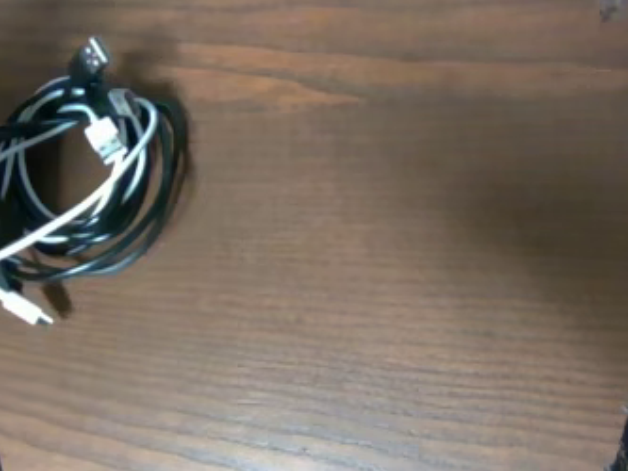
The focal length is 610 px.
1. Work out how far the point at (112, 345) is from the camera's viewpoint. Give it in cm. Round it. Answer in a sentence.
I'd estimate 29 centimetres.
2. Who is nearer to the camera, the point at (510, 230) or the point at (138, 93)? Answer in a sentence.
The point at (510, 230) is closer.
3. Tell me the distance from the camera to the point at (340, 57). Give it in cm. Round it. Answer in a sentence.
I'd estimate 30 centimetres.
